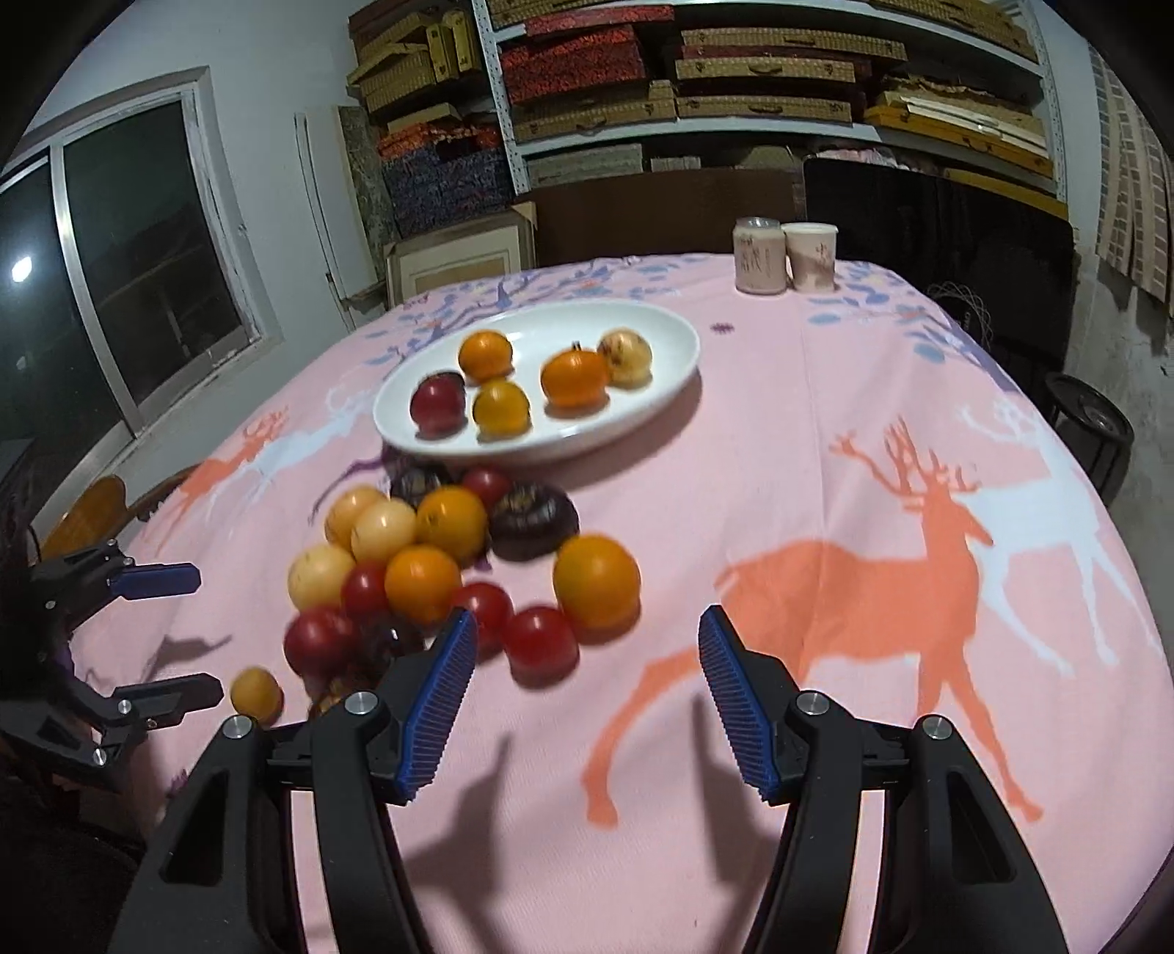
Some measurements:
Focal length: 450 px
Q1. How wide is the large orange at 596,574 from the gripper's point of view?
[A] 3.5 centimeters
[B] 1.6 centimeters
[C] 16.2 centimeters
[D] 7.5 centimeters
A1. A

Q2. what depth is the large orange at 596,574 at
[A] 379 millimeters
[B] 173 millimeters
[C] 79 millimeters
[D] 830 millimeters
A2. B

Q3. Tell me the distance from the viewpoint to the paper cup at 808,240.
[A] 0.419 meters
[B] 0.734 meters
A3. A

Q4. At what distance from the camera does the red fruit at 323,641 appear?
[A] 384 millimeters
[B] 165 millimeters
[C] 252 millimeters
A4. B

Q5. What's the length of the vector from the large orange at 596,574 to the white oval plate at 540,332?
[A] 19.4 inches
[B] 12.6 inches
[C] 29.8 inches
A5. B

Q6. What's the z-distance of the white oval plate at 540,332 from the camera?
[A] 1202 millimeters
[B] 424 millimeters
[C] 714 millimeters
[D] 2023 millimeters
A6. B

